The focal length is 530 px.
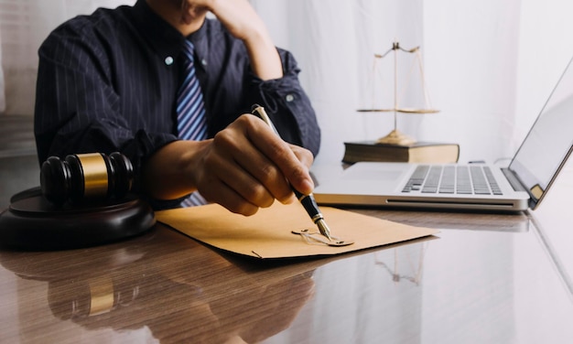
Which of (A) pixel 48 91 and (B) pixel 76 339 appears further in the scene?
(A) pixel 48 91

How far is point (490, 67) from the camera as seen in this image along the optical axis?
1.29 meters

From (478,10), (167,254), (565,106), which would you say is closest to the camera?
(167,254)

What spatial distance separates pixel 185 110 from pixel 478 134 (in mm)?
722

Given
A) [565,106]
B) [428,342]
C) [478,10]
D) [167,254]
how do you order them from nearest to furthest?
[428,342] → [167,254] → [565,106] → [478,10]

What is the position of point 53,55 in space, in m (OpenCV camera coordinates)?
(-0.42, -0.21, 0.95)

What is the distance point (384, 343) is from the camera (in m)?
0.31

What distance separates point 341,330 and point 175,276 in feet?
0.55

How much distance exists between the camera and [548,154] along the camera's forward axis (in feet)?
2.52

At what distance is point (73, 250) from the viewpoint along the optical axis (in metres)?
0.53

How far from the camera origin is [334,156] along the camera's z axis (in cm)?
154

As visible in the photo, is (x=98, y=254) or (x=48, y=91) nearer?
(x=98, y=254)

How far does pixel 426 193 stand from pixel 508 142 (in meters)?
0.69

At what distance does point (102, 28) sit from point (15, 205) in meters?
0.60

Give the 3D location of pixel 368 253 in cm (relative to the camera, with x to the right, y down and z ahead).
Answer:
(8, 8, 50)

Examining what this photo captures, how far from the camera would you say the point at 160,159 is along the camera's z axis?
729mm

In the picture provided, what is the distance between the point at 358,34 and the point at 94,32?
72 centimetres

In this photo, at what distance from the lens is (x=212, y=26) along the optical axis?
1310 millimetres

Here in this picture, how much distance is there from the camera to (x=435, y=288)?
1.32 ft

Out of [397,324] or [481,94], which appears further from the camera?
[481,94]

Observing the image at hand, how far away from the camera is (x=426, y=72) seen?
1357mm

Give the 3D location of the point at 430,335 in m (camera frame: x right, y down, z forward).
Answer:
(0.09, 0.10, 0.32)

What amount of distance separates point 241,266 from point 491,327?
0.21 meters
